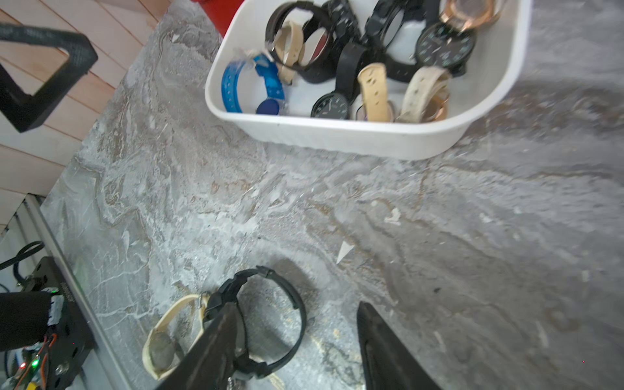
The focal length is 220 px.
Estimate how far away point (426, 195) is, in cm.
17.8
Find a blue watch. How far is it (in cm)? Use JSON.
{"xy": [269, 107], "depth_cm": 23.8}
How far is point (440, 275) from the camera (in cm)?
16.0
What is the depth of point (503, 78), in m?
0.12
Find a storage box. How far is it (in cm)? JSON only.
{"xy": [352, 133], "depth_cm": 15.4}
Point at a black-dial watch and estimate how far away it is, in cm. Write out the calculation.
Pixel: (445, 46)
Edges: (419, 38), (469, 56)
Apparent size = √((469 − 419)² + (56 − 38)²) = 53 px
Real size ≈ 3.8 cm
Depth = focal length × real size / apparent size = 220 × 3.8 / 53 = 15.8 cm
